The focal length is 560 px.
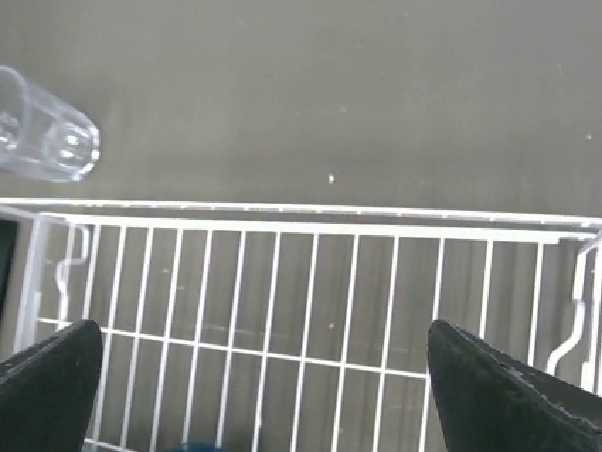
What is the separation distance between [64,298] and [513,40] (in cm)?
41.2

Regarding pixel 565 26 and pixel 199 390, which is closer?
pixel 565 26

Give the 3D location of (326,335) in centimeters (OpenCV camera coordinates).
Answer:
(1.8, 7.8, 39.3)

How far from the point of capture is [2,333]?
19.91 inches

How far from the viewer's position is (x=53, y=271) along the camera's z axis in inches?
19.49

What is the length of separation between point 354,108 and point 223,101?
4.44 inches

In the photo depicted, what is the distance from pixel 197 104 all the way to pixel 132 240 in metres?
0.13

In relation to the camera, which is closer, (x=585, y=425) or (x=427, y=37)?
(x=585, y=425)

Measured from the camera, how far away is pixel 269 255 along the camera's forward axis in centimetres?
41.8

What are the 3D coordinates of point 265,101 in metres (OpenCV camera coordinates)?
(-0.028, -0.097, 0.442)

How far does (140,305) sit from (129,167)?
0.397 feet

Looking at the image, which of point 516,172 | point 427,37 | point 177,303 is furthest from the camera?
point 177,303

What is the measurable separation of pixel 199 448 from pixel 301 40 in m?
0.31

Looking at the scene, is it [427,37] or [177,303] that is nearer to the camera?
[427,37]

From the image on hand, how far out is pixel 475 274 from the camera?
14.30 inches

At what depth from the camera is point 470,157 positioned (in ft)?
1.24

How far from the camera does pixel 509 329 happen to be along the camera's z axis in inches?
13.77

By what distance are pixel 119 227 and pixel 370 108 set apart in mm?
234

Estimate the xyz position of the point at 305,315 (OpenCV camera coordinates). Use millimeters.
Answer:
(3, 65, 401)

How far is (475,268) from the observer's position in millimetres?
364

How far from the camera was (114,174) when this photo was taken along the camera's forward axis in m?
0.49

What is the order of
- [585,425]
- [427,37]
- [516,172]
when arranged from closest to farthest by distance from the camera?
[585,425], [516,172], [427,37]

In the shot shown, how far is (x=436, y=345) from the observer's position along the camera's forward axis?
14.2 cm
